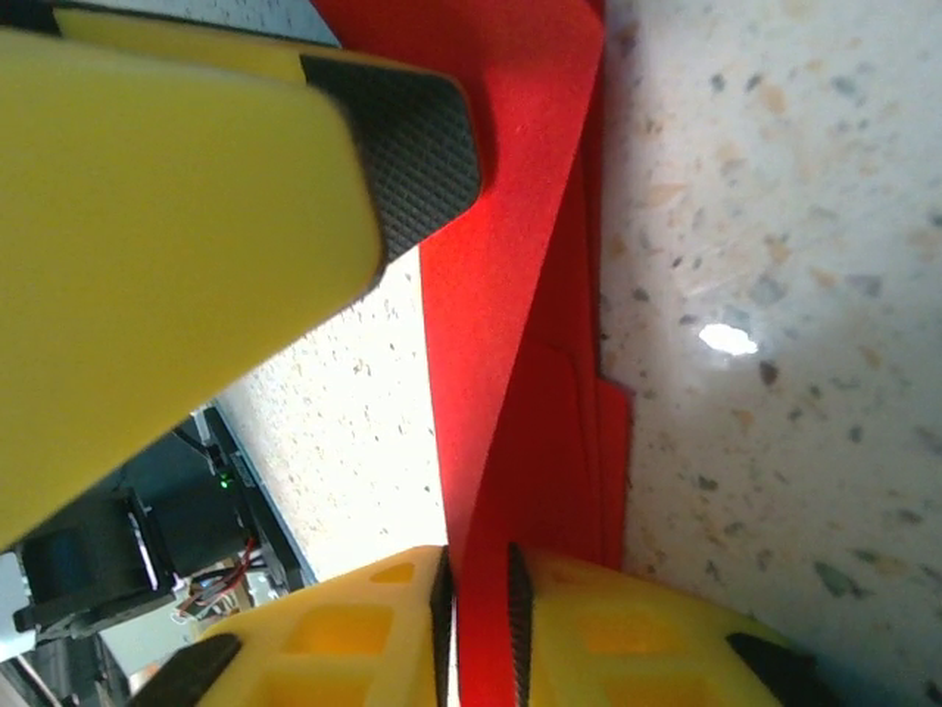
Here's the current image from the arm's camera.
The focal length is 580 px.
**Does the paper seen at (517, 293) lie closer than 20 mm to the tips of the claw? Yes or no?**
no

